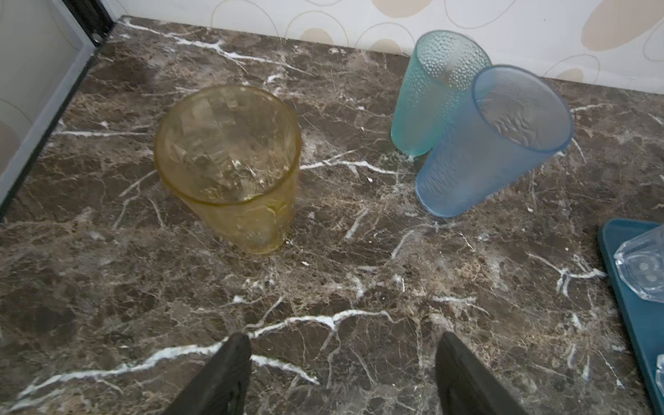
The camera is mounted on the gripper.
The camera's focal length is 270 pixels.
Let me know the depth of the spot at [89, 248].
1) 57.3 cm
2) 124.6 cm
3) 26.4 cm
4) 271.0 cm
Answer:
3) 26.4 cm
Please compute the straight-line distance between the spot at [582, 198] and the spot at [321, 180].
1) 35.0 cm
2) 66.9 cm
3) 127.8 cm
Answer:
1) 35.0 cm
Which has the lower depth value, the spot at [266, 373] or the spot at [582, 198]?
1) the spot at [582, 198]
2) the spot at [266, 373]
Answer:
2) the spot at [266, 373]
Find the depth of the spot at [392, 309].
1) 38.7 cm
2) 26.9 cm
Answer:
2) 26.9 cm
Tell me the distance between the spot at [89, 248] and the spot at [392, 309].
1) 29.5 cm
2) 43.5 cm
Answer:
1) 29.5 cm
How far does the spot at [79, 304] lie from the point of view of this shot?
1) 24.6 cm
2) 11.3 cm
Answer:
1) 24.6 cm
